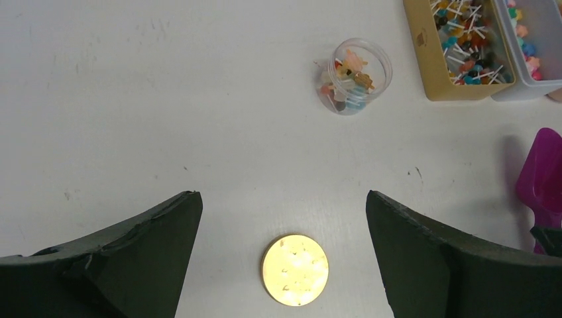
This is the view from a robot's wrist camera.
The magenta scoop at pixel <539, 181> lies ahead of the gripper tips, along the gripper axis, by 157 millimeters.
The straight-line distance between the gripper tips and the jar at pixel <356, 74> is 267 millimeters.
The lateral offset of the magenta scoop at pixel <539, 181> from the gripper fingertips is 363 millimeters to the right.
